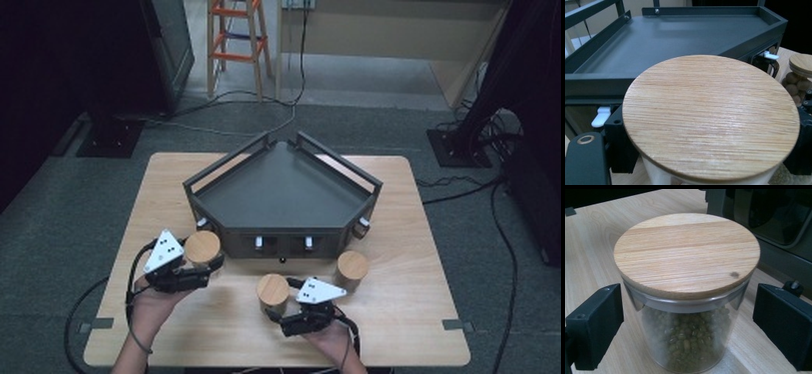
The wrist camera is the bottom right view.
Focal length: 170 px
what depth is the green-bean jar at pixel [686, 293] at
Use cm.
Roughly 7.2 cm.
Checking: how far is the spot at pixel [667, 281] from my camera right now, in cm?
Roughly 7.6 cm.
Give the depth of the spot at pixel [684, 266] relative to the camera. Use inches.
Roughly 3.3 in.
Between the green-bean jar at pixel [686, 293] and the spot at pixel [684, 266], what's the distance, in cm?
Roughly 1.7 cm.
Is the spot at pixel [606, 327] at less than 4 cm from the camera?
No.
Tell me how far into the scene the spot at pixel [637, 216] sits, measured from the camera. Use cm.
Roughly 36.5 cm.
